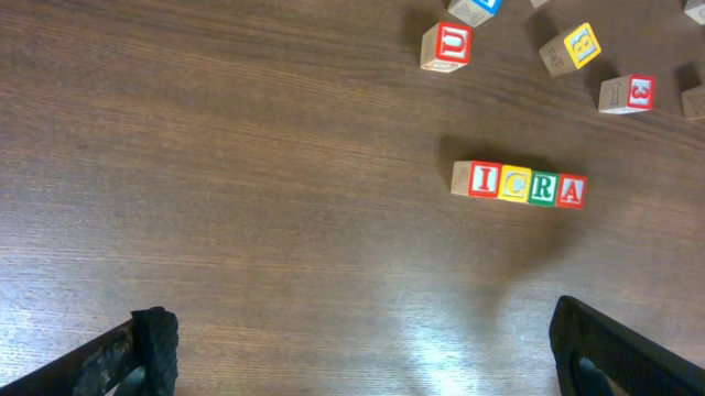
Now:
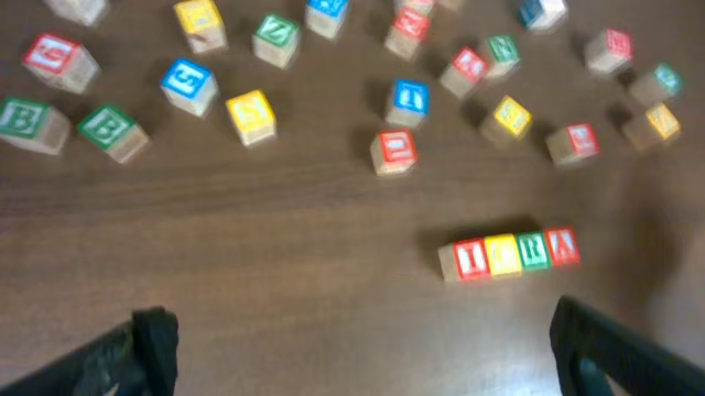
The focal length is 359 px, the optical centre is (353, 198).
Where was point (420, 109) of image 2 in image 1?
[490, 8]
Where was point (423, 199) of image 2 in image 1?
[457, 108]
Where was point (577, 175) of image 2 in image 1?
[615, 129]
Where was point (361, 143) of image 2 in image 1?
[415, 28]
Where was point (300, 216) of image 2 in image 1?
[331, 88]
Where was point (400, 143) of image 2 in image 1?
[457, 41]
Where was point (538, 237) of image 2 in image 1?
[553, 178]
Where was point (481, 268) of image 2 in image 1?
[490, 191]
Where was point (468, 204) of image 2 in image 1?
[499, 126]
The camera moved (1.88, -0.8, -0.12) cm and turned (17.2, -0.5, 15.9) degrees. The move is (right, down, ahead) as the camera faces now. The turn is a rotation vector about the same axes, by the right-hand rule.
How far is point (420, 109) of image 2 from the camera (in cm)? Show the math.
Match in image 1: (490, 8)
Lens distortion: small
With the camera's turn undone = (490, 8) rotated by (-17.2, 0.5, -15.9) degrees = (441, 103)
Disparity in x = 441 - 420 = 21 px
Pixels from centre = 441 - 353 = 88 px
Depth = (focal length × move right - pixels from centre × move ahead) / disparity = (359 × 1.88 - 88 × (-0.12)) / 21 = (674.92 - (-10.56)) / 21 = 685.48 / 21 = 32.6 cm
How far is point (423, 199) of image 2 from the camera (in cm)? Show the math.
Match in image 1: (457, 108)
Lens distortion: small
With the camera's turn undone = (457, 108) rotated by (-17.2, 0.5, -15.9) degrees = (443, 192)
Disparity in x = 443 - 423 = 20 px
Pixels from centre = 443 - 353 = 90 px
Depth = (focal length × move right - pixels from centre × move ahead) / disparity = (359 × 1.88 - 90 × (-0.12)) / 20 = (674.92 - (-10.8)) / 20 = 685.72 / 20 = 34.3 cm
